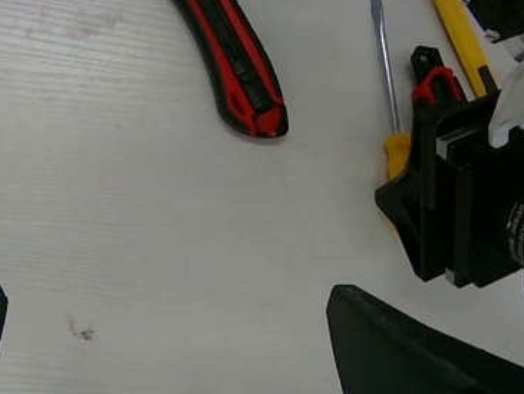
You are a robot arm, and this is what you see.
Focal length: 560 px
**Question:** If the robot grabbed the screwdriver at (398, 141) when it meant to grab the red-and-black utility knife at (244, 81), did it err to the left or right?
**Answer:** right

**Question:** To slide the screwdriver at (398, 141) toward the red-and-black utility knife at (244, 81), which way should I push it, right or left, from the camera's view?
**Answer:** left

